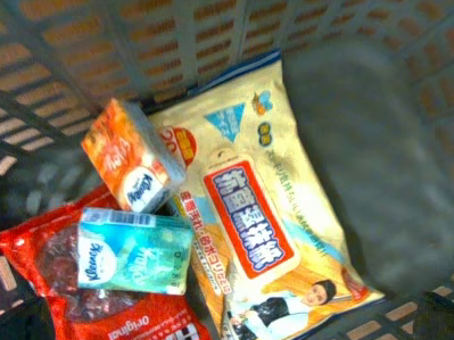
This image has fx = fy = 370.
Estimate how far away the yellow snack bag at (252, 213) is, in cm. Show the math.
True size ≈ 19.8 cm
Endpoints: (200, 95), (304, 331)
Size in the image = √((304 − 200)² + (331 − 95)²) = 258 px
Depth = focal length × true size / size in the image = 370 × 19.8 / 258 = 28.4 cm
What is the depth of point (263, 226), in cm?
28.4
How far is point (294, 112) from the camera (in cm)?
32.5
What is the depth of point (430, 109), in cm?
31.4
